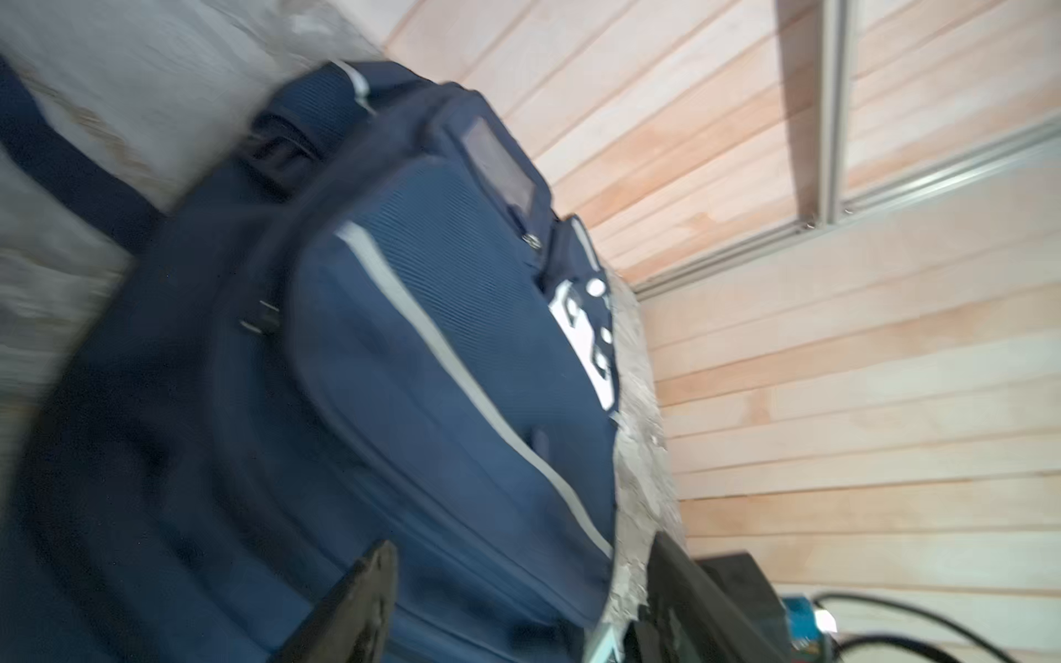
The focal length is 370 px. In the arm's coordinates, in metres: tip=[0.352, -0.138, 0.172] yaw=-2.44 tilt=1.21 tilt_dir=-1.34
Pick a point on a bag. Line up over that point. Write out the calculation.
Bag: at (340, 376)
Going straight down, the gripper lands at: (257, 563)
Gap right in the picture ≈ -0.027 m, after correcting for the viewing angle (in raw pixels, the point is right of the landing spot)
Gap up in the picture ≈ 0.054 m
Picture right, in the arm's axes = (cos(yaw), sin(yaw)) = (cos(-2.44), sin(-2.44)) = (-0.764, -0.645)
Picture up, in the arm's axes = (-sin(yaw), cos(yaw)) = (0.645, -0.764)
Move = gap right × picture right + gap up × picture up = -0.027 × (-0.764, -0.645) + 0.054 × (0.645, -0.764) = (0.055, -0.024) m
Target = tip + move = (0.352, -0.138) + (0.055, -0.024) = (0.407, -0.162) m
Length of the move = √(0.055² + (-0.024)²) = 0.060 m
Already lined up (within 0.02 m)? 0.060 ≥ 0.02, so no
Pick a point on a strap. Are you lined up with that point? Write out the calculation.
Strap: at (90, 191)
Going straight down, the gripper lands at: (257, 563)
Gap right in the picture ≈ -0.115 m
Gap up in the picture ≈ 0.138 m
Picture right, in the arm's axes = (cos(yaw), sin(yaw)) = (cos(-2.44), sin(-2.44)) = (-0.764, -0.645)
Picture up, in the arm's axes = (-sin(yaw), cos(yaw)) = (0.645, -0.764)
Move = gap right × picture right + gap up × picture up = -0.115 × (-0.764, -0.645) + 0.138 × (0.645, -0.764) = (0.177, -0.031) m
Target = tip + move = (0.352, -0.138) + (0.177, -0.031) = (0.529, -0.169) m
Length of the move = √(0.177² + (-0.031)²) = 0.180 m
Lined up (within 0.02 m)? 0.180 ≥ 0.02, so no
